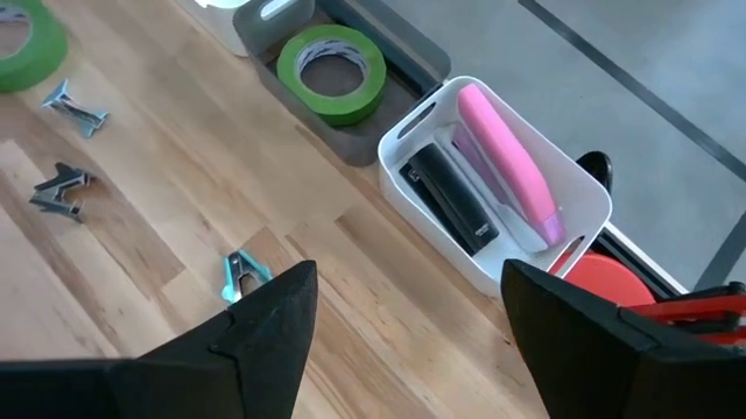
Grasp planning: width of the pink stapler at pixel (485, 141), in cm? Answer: 5.0 cm
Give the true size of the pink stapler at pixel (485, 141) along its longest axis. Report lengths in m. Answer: 0.170 m
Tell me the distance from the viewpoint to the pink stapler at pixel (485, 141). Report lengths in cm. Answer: 36.3 cm
